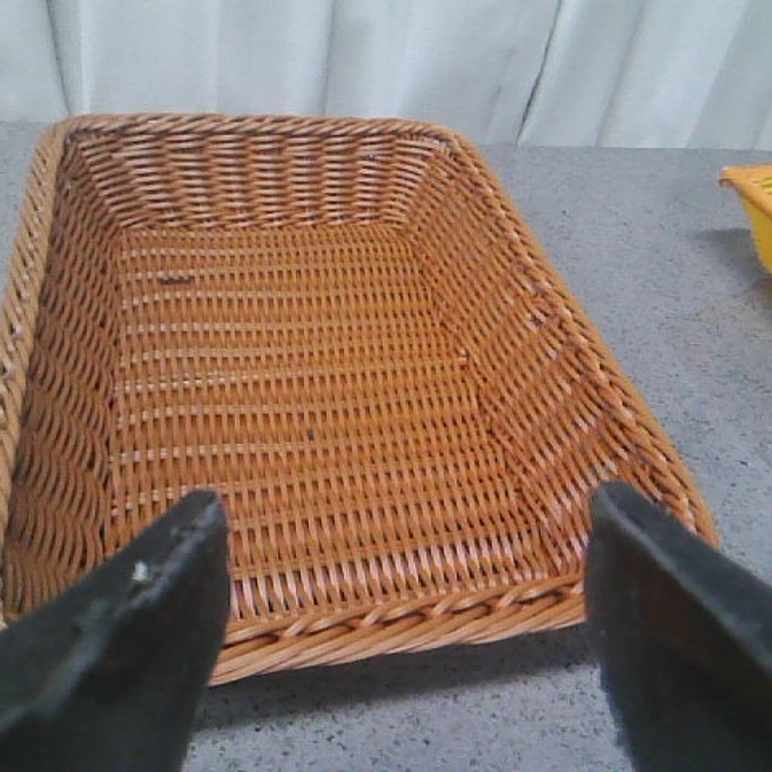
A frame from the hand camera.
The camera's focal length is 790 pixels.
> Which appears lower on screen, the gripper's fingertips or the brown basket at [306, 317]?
The gripper's fingertips.
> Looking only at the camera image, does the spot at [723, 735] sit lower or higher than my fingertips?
Lower.
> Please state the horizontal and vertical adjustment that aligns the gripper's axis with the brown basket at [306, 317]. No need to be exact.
Left: 2 in, down: 2 in.
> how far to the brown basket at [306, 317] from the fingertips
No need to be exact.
12 in.
